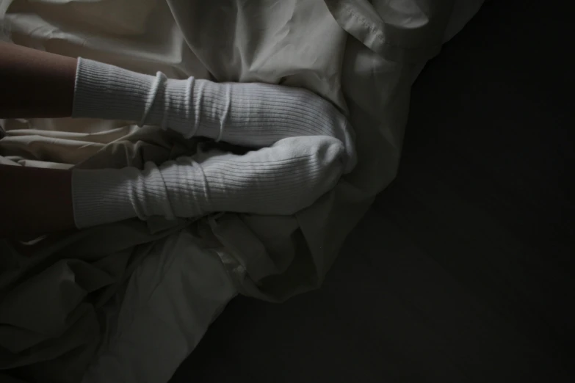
Determine the distance from the surface at <139, 230> to the ribbed sock cuff located at <109, 92>. No need to be exact.

191 millimetres

I need to know if the ribbed sock cuff located at <109, 92> is closer than 510 millimetres to the camera.

no

does the surface at <256, 315> sit closer to the lens than the surface at <360, 20> does

no

Find which of the surface at <512, 252> and the surface at <139, 230> lies farther from the camera.

the surface at <512, 252>

Estimate the distance that separates the surface at <360, 20> and the surface at <256, 315>. No need to be exact.

486 millimetres

